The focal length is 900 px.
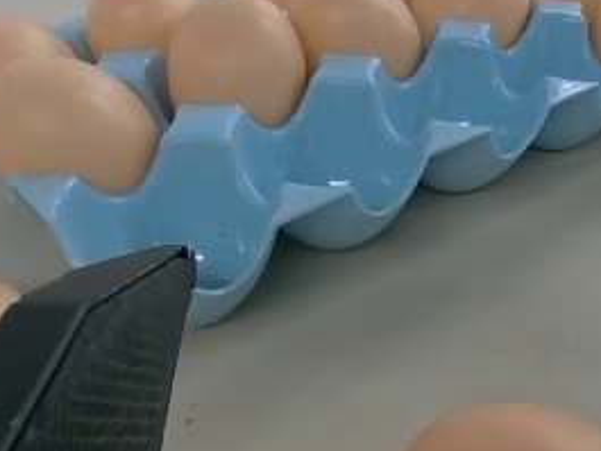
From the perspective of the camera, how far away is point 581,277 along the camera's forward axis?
0.235 m

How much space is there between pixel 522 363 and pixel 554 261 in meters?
0.046

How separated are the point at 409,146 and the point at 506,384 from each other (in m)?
0.073

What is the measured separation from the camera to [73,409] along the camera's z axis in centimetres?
7.3

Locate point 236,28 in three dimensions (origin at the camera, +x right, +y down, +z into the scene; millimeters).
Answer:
(-17, -54, 249)

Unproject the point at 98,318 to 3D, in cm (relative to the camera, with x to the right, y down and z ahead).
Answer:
(-1.7, 0.8, 7.9)

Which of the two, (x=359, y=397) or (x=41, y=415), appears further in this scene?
(x=359, y=397)

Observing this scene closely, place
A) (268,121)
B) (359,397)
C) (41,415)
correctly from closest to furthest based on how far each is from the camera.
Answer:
(41,415) → (359,397) → (268,121)

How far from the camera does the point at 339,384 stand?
0.674 feet

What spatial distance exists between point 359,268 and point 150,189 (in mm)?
59

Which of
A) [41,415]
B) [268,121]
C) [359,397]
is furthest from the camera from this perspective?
[268,121]

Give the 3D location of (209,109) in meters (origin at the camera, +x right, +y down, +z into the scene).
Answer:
(-0.023, -0.030, 0.236)

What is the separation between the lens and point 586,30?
287mm

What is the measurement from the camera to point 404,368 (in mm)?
208

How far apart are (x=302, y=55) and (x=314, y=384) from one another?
0.330 ft

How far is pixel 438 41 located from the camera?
10.29 inches

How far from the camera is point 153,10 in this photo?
26.5 cm

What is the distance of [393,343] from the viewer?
8.55 inches

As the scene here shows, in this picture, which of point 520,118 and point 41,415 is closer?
point 41,415

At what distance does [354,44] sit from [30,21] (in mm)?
95

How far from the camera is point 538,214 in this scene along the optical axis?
263mm

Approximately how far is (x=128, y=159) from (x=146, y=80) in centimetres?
3.0
